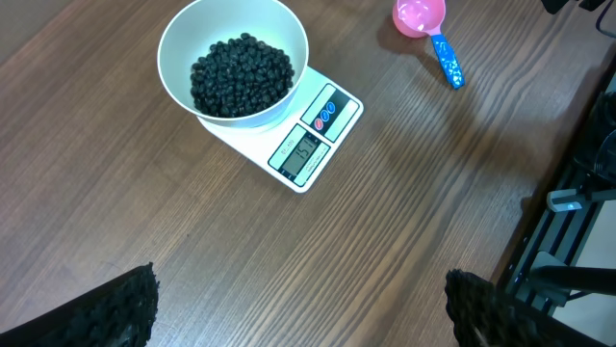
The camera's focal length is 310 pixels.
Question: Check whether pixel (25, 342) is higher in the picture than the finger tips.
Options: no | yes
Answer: no

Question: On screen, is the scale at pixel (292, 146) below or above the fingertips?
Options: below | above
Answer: above

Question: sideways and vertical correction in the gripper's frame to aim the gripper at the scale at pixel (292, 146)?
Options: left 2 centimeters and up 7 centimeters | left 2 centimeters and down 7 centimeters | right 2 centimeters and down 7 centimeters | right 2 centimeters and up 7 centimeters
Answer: left 2 centimeters and down 7 centimeters

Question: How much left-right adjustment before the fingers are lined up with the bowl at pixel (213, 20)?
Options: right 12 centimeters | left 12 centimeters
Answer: left 12 centimeters

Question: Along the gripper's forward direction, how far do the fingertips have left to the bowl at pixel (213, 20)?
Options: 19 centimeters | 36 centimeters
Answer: 36 centimeters

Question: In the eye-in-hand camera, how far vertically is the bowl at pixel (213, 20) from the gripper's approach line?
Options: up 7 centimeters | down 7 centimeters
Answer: up 7 centimeters

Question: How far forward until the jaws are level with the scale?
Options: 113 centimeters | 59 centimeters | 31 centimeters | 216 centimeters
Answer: 31 centimeters

